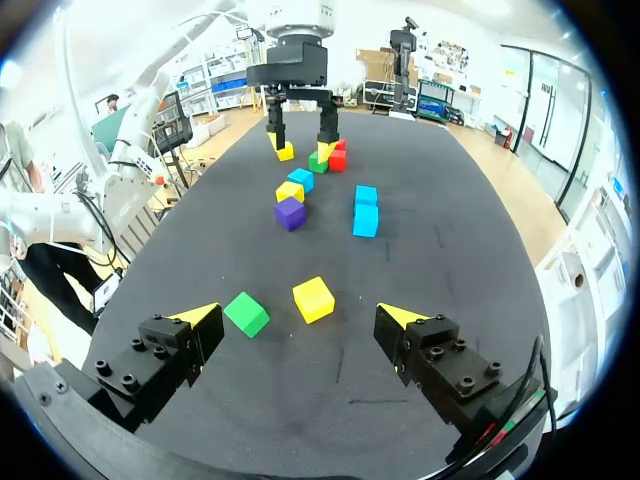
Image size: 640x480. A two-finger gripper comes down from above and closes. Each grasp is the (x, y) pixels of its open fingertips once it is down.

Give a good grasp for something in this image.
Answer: [[291, 315], [335, 293]]

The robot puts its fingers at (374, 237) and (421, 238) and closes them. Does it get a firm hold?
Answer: No

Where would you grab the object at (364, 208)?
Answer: [[345, 223], [382, 227]]

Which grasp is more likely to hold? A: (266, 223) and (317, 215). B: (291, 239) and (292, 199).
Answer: A

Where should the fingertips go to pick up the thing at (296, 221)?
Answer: [[267, 202], [315, 221]]

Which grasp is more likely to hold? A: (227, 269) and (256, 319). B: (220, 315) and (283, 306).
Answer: B

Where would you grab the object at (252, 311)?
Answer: [[228, 336], [272, 299]]

